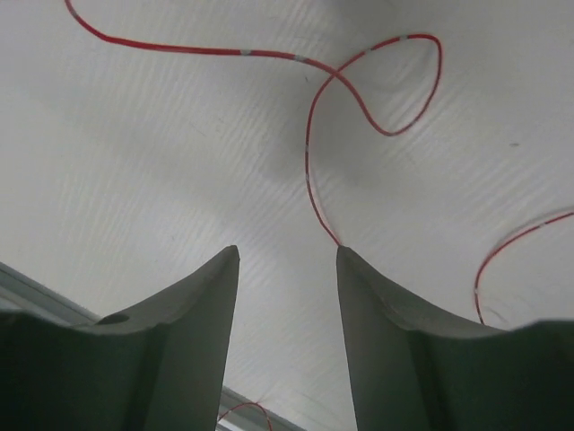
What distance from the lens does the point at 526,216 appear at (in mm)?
171

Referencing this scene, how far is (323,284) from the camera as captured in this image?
0.209 metres

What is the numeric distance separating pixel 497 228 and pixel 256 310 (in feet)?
0.480

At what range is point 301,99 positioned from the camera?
158mm

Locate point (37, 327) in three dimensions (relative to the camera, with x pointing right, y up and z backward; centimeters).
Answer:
(-2.7, -1.1, -3.7)

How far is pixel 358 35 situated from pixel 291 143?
54 millimetres

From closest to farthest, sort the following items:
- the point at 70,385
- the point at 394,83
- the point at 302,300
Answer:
the point at 70,385 < the point at 394,83 < the point at 302,300

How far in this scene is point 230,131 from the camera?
170mm

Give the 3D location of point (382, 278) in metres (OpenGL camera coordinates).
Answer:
(0.029, -0.018, -0.109)

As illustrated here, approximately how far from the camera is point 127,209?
20.2cm

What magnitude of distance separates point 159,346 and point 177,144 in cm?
13.4

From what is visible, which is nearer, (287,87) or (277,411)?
(287,87)

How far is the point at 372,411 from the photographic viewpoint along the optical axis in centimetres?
8.8

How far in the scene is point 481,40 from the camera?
13.8cm

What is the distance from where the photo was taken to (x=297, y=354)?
9.54 inches

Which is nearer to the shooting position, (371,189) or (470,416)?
(470,416)

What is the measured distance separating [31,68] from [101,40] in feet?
0.138
